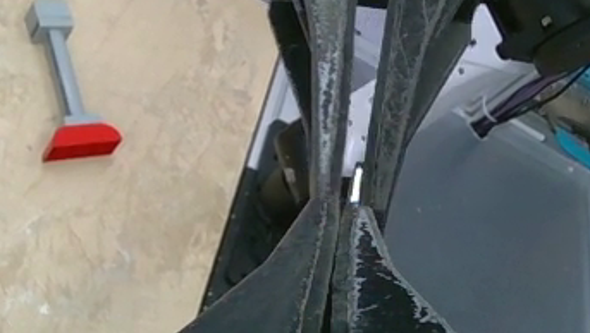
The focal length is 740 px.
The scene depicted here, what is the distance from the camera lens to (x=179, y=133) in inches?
30.46

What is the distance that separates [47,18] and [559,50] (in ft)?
1.57

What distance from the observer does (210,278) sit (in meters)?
0.72

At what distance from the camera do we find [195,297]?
2.301 ft

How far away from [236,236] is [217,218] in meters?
0.03

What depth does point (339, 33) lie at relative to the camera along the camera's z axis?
0.490ft

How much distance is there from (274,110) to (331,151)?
69.7 centimetres

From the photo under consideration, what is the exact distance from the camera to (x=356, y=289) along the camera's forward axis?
98 millimetres

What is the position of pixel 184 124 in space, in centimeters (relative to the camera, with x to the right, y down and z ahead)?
(-11.2, -4.5, 78.1)

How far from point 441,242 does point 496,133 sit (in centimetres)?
22.8

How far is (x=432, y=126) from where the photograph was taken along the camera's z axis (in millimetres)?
964

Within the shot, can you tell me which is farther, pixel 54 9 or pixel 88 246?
pixel 54 9

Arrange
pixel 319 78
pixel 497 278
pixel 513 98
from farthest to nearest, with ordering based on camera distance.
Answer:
pixel 513 98
pixel 497 278
pixel 319 78

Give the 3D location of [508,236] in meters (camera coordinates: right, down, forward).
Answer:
(0.277, 0.090, 0.946)

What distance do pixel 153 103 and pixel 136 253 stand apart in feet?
0.53

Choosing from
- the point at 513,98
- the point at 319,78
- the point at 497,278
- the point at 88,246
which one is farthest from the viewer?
the point at 513,98

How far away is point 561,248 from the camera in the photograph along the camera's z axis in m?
0.99

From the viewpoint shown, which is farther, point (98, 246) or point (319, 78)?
point (98, 246)

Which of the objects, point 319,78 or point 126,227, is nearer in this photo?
point 319,78

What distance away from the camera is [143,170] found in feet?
2.41

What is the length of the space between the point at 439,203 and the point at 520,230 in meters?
0.14

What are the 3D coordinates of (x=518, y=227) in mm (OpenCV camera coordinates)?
(296, 80, 963)

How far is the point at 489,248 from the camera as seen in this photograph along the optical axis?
91.7 centimetres
